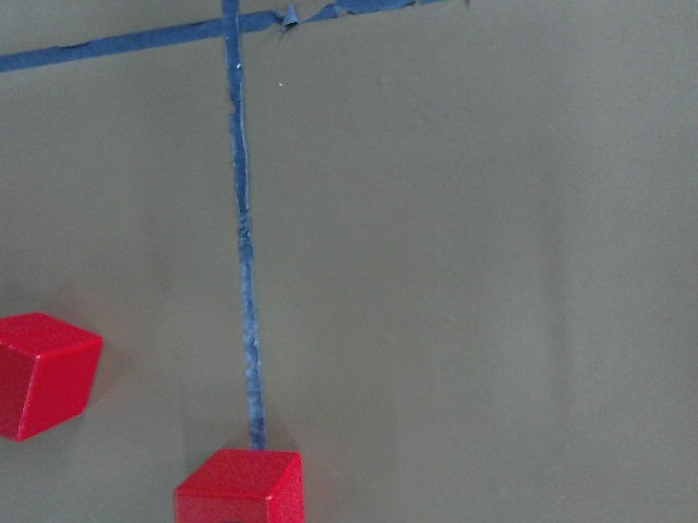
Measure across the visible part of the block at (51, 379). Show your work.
Real span: about 6.5 cm
Edges: (51, 316), (51, 427)
Apparent span = 427 - 316 = 111 px
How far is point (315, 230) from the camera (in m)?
0.275
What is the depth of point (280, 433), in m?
0.282
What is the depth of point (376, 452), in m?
0.273
